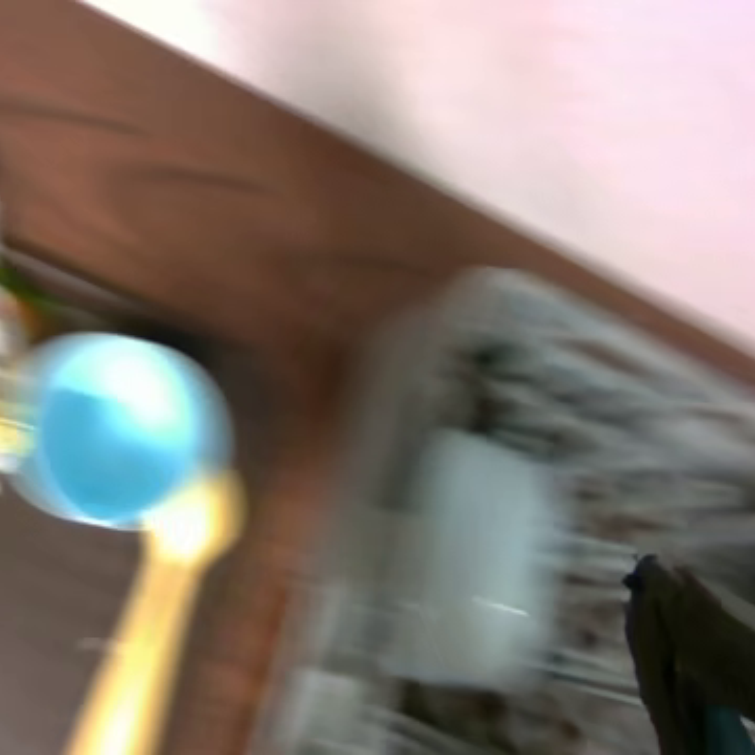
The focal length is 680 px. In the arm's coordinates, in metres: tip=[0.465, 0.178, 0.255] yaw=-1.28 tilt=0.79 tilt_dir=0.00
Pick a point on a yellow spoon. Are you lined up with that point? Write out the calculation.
Yellow spoon: at (189, 527)
Going straight down, the gripper lands at: (134, 604)
Gap right in the image ≈ 0.025 m
Gap up in the image ≈ 0.037 m
Image right, in the arm's axes = (cos(yaw), sin(yaw)) = (cos(-1.28), sin(-1.28)) = (0.287, -0.958)
Image up, in the arm's axes = (-sin(yaw), cos(yaw)) = (0.958, 0.287)
Move = gap right · image right + gap up · image up = 0.025 · (0.287, -0.958) + 0.037 · (0.958, 0.287) = (0.043, -0.013) m
Target = tip + move = (0.465, 0.178) + (0.043, -0.013) = (0.508, 0.165) m
Distance to move = √(0.043² + (-0.013)²) = 0.045 m
Lined up (within 0.02 m)? 0.045 ≥ 0.02, so no
